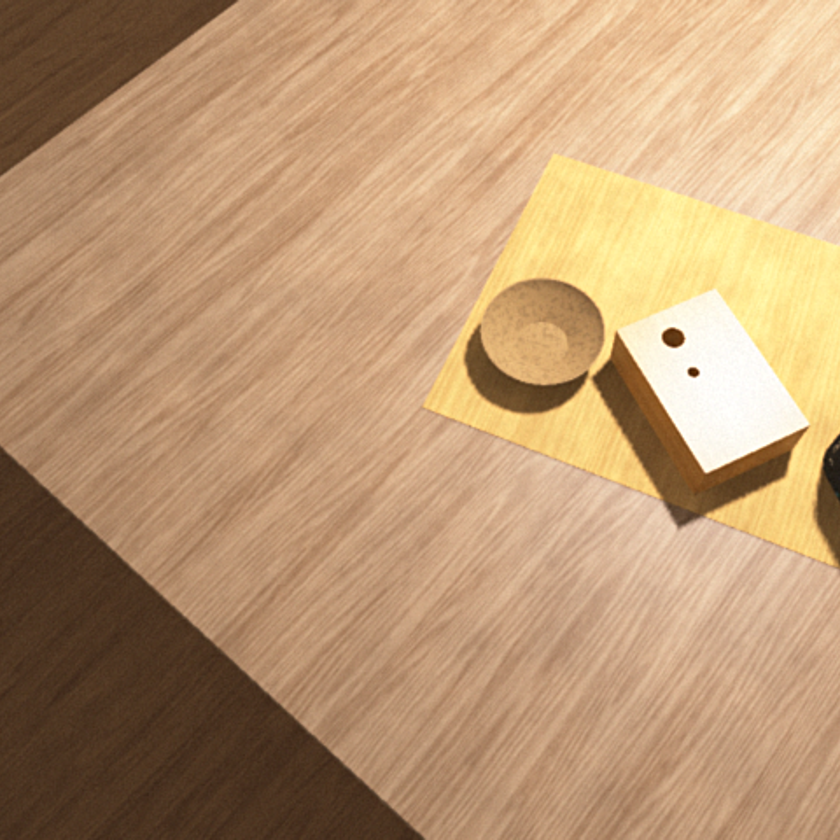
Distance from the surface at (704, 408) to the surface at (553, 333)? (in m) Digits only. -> 0.164
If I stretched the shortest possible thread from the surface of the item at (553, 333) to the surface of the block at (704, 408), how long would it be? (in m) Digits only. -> 0.007
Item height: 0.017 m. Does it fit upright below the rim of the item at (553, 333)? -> yep
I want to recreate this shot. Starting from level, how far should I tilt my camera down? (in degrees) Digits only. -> 64
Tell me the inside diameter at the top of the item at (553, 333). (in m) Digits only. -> 0.110
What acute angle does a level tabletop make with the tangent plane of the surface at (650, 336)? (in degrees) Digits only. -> 0
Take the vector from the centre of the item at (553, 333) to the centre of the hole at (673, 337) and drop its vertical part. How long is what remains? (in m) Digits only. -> 0.114
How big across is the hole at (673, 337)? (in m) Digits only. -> 0.021
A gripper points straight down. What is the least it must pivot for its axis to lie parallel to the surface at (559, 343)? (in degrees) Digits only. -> 88
